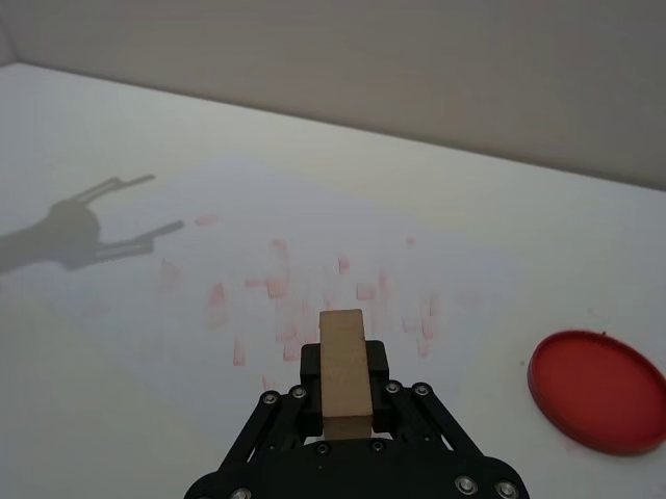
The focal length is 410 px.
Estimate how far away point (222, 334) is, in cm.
26.6
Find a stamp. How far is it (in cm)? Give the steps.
Pixel: (343, 372)
Endpoints: (319, 376), (369, 373)
Size in pixels = √((369 − 319)² + (376 − 373)²) = 50 px
True size ≈ 1.8 cm
Depth = focal length × true size / size in pixels = 410 × 1.8 / 50 = 14.8 cm
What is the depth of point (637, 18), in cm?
28.5
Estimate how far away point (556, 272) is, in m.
0.278
